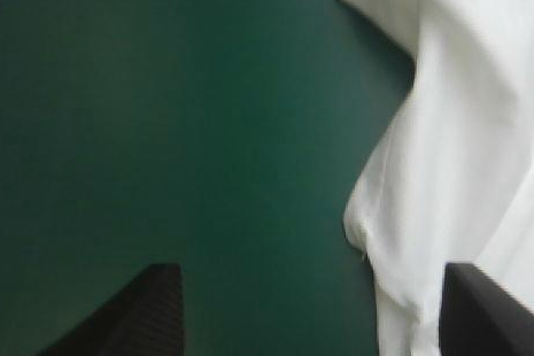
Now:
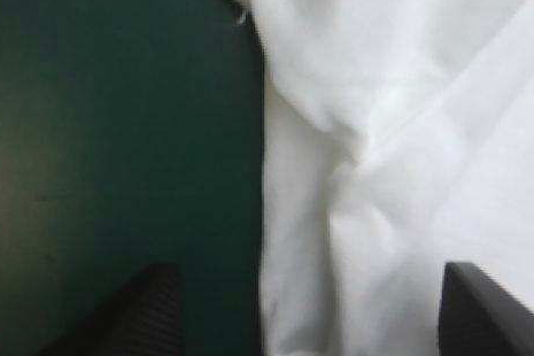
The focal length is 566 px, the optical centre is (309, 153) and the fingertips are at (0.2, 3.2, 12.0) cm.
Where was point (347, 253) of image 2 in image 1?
out of view
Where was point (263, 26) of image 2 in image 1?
[372, 260]
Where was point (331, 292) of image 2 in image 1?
out of view
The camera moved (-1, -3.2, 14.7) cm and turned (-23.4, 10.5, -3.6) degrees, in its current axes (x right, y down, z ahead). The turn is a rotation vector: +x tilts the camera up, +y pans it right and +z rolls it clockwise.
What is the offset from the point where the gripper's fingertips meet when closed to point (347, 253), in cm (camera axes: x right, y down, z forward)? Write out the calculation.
In image 1: out of view, so can't triangulate
Estimated depth ≈ 11.5 cm
Right of the camera = (x − centre x) × depth / focal length = (347 − 309) × 11.5 / 566 = 0.8 cm
Down from the camera = (y − centre y) × depth / focal length = (253 − 153) × 11.5 / 566 = 2.0 cm
Offset = (right, down, depth) − fingertips = (0.8, 2.0, 11.5) − (0.2, 3.2, 12.0) = (0.6, -1.2, -0.5) cm
Between the fingers? maybe
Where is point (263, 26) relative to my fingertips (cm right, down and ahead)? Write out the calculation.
In image 1: (372, 260)
Lens distortion: small
With the camera's turn undone = (372, 260) rotated by (23.4, -10.5, 3.6) degrees = (267, 25)
Shift in x = 267 − 263 = 4 px, too small to triangulate
Estimated depth ≈ 11.0 cm
Right of the camera = (x − centre x) × depth / focal length = (263 − 309) × 11.0 / 566 = -0.9 cm
Down from the camera = (y − centre y) × depth / focal length = (26 − 153) × 11.0 / 566 = -2.5 cm
Offset = (right, down, depth) − fingertips = (-0.9, -2.5, 11.0) − (0.2, 3.2, 12.0) = (-1.1, -5.7, -1.0) cm
Between the fingers? no
